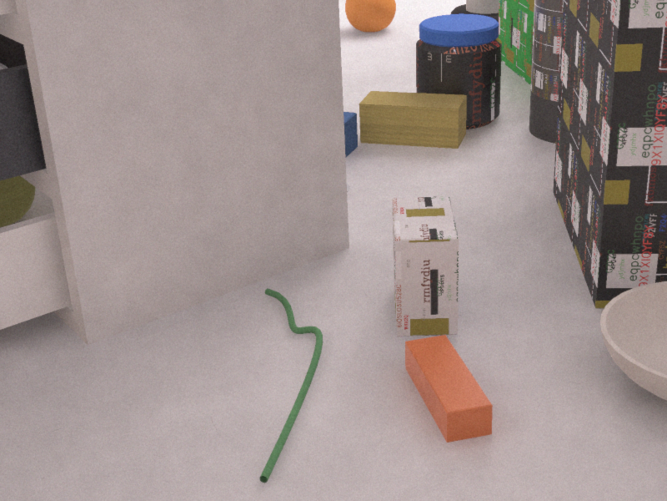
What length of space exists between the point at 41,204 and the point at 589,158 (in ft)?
1.384

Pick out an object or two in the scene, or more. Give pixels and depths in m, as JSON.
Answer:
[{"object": "jar", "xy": [462, 63], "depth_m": 0.914}]

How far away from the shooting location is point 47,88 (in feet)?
1.785

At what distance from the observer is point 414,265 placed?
0.584 metres

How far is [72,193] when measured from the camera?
1.882ft

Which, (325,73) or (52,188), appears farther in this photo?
(325,73)

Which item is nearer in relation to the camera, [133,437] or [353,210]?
[133,437]

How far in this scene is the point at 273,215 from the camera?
0.670 meters

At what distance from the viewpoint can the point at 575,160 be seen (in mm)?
690

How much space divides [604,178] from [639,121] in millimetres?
41

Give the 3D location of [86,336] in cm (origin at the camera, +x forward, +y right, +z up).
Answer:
(61.2, -15.5, -5.4)

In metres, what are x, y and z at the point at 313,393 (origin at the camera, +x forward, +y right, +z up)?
(0.555, -0.011, -0.081)

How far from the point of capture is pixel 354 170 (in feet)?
2.834

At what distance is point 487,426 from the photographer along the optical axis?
0.509 meters

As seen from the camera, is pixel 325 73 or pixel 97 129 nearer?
pixel 97 129

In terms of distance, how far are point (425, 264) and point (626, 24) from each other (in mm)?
177

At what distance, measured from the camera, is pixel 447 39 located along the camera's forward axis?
91.1 cm

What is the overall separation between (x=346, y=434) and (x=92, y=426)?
14.0 centimetres
